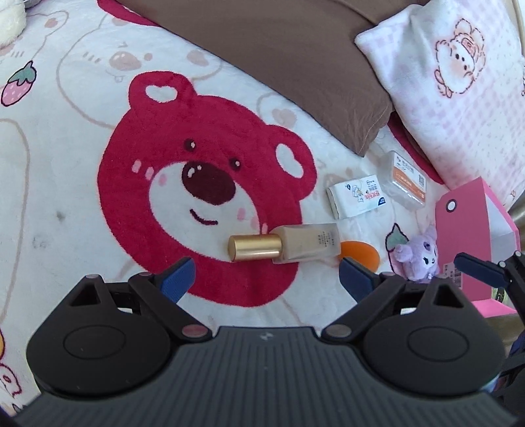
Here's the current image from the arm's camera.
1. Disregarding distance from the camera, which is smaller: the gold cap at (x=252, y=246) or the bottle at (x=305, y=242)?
The gold cap.
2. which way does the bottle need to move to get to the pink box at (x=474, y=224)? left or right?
Right.
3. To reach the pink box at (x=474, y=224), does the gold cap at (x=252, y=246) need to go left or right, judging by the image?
Right.
